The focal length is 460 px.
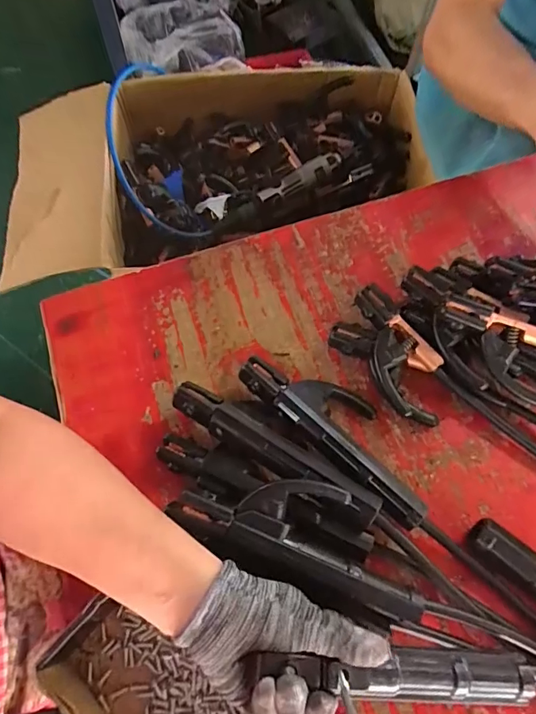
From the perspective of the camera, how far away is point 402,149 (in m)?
0.72

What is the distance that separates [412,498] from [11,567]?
334mm

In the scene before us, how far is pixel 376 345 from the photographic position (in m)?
0.45

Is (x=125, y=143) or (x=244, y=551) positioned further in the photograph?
(x=125, y=143)

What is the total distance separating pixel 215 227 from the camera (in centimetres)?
73.4

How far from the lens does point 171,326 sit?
48.3 cm

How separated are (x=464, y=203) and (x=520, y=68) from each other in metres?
0.13

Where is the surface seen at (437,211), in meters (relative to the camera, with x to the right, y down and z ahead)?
(0.192, -0.165, 0.522)

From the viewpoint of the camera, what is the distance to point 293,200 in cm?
72.4

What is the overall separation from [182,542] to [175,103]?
27.77 inches

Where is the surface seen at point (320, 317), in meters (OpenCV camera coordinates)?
(0.055, -0.041, 0.483)

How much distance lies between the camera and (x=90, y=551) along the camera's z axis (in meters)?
0.30

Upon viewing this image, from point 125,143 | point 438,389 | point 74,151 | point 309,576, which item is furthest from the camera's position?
point 125,143

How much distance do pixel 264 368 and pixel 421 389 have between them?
0.16 metres

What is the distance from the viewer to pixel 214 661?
0.951 feet

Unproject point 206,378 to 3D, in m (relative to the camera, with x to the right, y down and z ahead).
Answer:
(-0.061, 0.021, 0.459)

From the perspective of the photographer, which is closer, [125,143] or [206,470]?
[206,470]

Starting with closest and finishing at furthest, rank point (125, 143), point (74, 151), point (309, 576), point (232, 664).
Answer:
point (232, 664)
point (309, 576)
point (74, 151)
point (125, 143)

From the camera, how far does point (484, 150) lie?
1.906 ft

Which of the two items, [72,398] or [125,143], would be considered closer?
[72,398]

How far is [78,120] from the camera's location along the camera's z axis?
0.69 m

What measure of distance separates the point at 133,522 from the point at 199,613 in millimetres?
73

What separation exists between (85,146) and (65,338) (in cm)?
37.8
